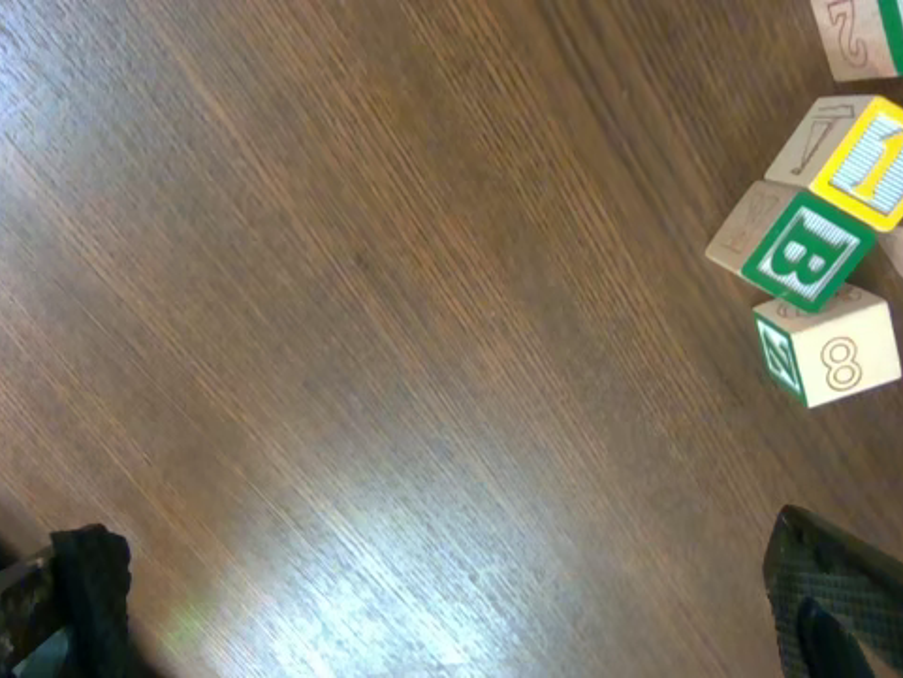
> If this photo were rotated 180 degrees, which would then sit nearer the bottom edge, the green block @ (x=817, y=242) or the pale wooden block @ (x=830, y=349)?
the green block
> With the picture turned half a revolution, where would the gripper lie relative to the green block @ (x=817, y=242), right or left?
right
